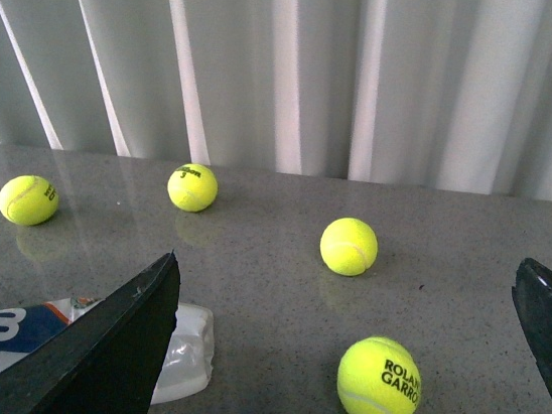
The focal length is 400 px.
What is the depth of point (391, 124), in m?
0.64
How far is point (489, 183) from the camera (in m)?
0.67
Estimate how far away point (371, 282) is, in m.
0.48
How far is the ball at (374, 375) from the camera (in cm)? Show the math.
Physical size ~ 6.5 cm
Endpoints: (337, 375), (419, 375)
Apparent size = 419 - 337 = 82 px
Depth = focal length * physical size / apparent size = 400 * 6.5 / 82 = 31.7 cm
